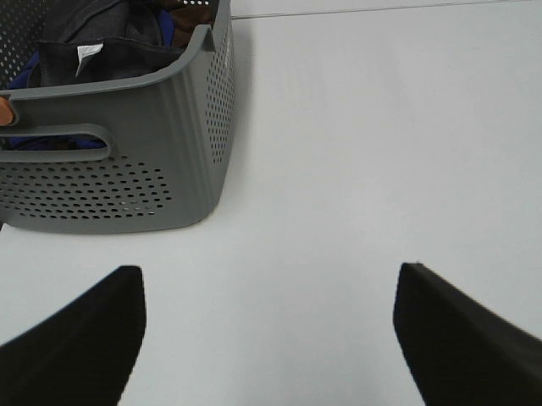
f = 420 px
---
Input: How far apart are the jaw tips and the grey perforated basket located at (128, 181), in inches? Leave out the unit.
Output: 10.4
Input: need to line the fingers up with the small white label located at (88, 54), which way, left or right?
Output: left
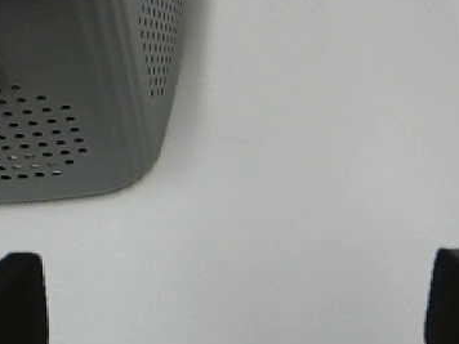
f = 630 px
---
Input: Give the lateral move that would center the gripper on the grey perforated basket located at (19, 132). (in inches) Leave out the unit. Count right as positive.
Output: -4.7
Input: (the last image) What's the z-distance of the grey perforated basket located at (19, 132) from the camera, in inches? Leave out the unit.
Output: 14.2
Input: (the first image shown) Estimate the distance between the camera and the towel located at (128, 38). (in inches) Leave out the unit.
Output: 16.6
